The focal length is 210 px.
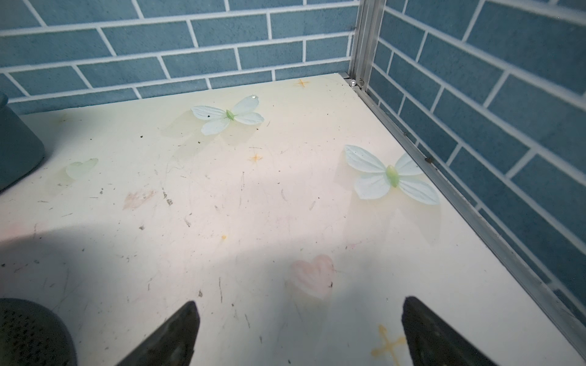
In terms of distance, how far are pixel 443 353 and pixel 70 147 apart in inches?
16.30

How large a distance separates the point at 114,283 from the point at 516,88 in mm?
390

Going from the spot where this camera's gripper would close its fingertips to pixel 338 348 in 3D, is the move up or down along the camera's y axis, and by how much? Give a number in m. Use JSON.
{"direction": "down", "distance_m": 0.048}

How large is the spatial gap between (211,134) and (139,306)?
0.20 m

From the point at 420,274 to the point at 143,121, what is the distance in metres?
0.39

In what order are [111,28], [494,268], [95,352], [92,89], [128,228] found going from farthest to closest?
1. [92,89]
2. [111,28]
3. [128,228]
4. [494,268]
5. [95,352]

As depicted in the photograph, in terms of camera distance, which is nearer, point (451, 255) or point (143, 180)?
point (451, 255)

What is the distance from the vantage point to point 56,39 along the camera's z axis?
0.30 meters

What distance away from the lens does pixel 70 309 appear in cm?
15.4

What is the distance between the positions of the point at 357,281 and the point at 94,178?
30.0 centimetres

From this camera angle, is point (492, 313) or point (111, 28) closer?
point (492, 313)

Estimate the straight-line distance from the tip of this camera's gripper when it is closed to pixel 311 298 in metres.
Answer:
0.07

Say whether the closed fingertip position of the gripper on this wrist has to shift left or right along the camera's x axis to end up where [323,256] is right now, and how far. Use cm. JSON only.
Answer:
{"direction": "right", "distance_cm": 2.3}

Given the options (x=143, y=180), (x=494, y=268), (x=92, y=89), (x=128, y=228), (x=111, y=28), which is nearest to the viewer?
(x=494, y=268)

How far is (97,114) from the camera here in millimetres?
317

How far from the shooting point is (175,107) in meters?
0.33

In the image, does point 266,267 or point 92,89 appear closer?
point 266,267

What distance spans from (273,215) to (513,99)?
0.26 metres

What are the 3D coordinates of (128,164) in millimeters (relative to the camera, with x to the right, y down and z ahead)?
(-205, -30, 248)

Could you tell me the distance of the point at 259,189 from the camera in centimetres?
22.3

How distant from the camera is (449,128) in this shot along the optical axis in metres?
0.27

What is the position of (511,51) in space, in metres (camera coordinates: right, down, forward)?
(0.200, -0.124, 0.194)

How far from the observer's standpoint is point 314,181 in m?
0.23

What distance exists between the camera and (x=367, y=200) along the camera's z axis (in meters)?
0.21

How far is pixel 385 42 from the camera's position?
36.4 cm

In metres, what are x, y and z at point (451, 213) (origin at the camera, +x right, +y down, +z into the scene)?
(0.150, 0.020, 0.202)

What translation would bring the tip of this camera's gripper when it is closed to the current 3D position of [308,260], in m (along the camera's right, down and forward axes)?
(0.010, 0.005, 0.080)
